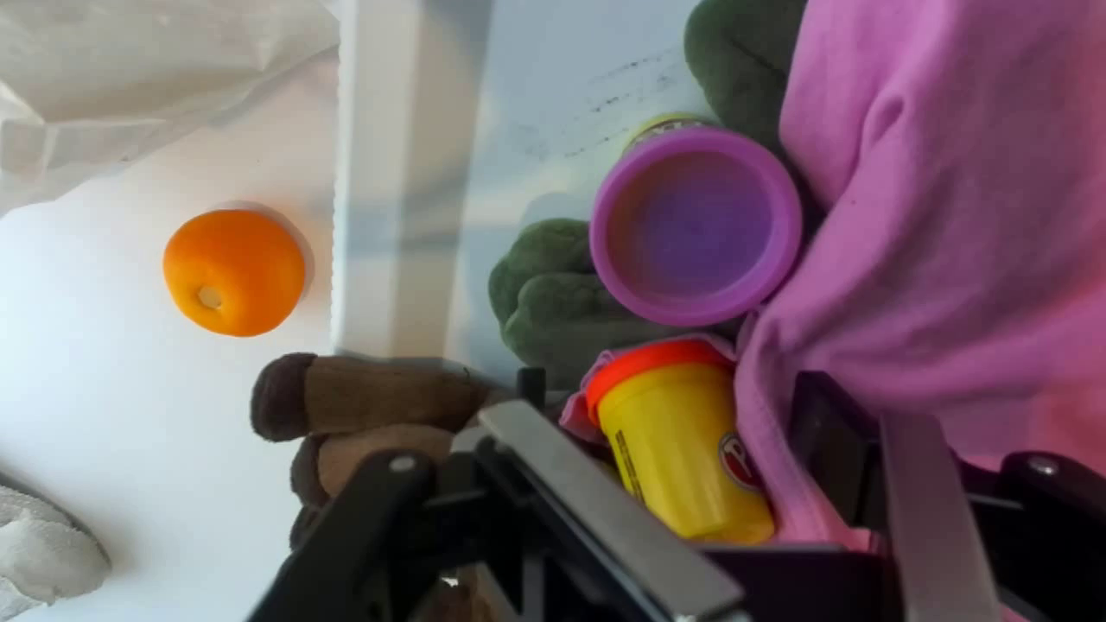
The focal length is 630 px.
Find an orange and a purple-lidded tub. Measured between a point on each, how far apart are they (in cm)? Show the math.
Orange: pixel (232, 273), depth ~ 35.7 cm
Purple-lidded tub: pixel (696, 226), depth ~ 16.1 cm
Difference across the image ~ 21.7 cm
Depth difference = 35.7 - 16.1 = 19.6 cm
Straight-line distance = sqrt(difference across the image**2 + depth difference**2) = sqrt(21.7**2 + 19.6**2) = 29.2 cm
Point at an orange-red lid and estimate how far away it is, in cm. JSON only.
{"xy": [652, 361], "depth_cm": 18.1}
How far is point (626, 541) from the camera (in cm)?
8.5
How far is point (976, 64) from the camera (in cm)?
13.8
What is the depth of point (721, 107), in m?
0.175
